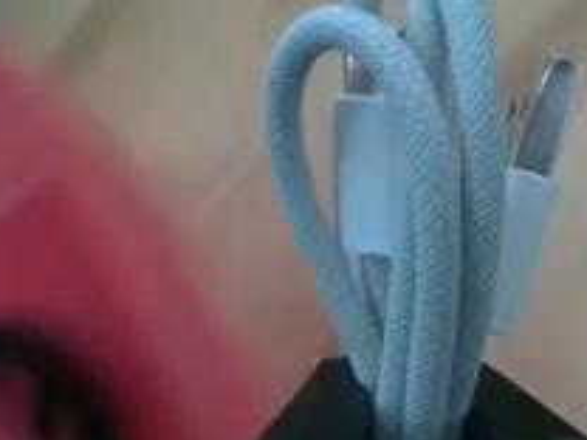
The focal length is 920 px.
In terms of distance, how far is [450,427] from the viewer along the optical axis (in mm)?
85

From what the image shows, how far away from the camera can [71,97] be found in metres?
0.267

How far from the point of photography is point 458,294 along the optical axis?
8.3 cm

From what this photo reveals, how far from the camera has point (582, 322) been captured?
0.736 ft

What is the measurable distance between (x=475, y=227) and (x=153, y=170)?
184 mm

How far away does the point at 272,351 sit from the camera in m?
0.241

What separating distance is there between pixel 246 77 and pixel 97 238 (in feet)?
0.201

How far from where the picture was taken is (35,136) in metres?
0.267

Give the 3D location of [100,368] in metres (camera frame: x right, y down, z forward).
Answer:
(-0.052, 0.040, 0.248)

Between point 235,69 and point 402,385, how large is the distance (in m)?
0.183

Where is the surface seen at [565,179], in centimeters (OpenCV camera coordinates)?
(7.0, -1.0, 23.2)

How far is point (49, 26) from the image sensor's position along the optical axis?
0.273m

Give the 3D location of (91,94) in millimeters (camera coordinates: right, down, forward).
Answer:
(-58, -36, 266)

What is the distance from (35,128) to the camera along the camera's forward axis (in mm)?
268

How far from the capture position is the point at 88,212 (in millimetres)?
259
